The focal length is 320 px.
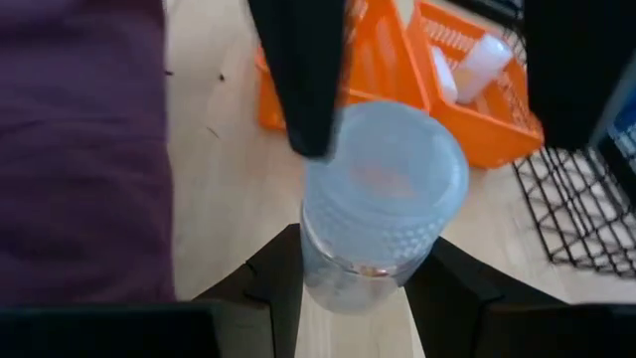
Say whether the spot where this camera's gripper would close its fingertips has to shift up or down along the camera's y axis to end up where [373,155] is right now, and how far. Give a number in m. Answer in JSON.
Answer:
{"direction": "up", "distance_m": 0.024}

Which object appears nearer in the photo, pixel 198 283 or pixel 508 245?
pixel 198 283

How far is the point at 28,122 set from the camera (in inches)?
3.72

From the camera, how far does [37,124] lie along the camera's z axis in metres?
0.096

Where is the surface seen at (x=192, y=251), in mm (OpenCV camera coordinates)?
(-63, 35, 158)

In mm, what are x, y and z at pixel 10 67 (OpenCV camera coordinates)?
(-101, -37, 104)

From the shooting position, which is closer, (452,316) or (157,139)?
(452,316)

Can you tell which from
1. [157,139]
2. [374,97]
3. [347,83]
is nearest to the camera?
[157,139]

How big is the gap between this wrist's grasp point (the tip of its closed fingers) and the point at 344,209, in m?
0.050

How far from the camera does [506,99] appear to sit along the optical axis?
0.976ft

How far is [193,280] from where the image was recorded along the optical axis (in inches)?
5.92

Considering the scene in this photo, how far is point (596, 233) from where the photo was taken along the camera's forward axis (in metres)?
0.285

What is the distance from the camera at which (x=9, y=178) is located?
0.274ft

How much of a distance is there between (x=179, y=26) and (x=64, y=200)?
0.685 ft

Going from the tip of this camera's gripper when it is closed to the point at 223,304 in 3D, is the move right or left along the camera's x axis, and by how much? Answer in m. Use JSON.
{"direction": "left", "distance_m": 0.022}

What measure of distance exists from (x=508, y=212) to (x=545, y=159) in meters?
0.115

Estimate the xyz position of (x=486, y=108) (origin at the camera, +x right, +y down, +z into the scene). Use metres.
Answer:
(0.167, -0.071, 0.318)

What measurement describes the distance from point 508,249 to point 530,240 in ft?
0.099

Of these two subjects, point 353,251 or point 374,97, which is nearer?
point 353,251

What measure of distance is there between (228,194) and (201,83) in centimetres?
9.2

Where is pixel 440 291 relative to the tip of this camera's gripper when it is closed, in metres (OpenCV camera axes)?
(0.018, 0.007, -0.035)

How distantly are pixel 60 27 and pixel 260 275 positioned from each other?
0.416 feet

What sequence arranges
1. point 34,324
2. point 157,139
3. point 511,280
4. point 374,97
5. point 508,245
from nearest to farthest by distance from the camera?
point 34,324, point 511,280, point 157,139, point 374,97, point 508,245

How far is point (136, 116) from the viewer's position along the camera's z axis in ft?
0.411

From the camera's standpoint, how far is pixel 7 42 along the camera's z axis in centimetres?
10.7

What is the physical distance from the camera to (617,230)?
30.1cm

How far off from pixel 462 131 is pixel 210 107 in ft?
0.591
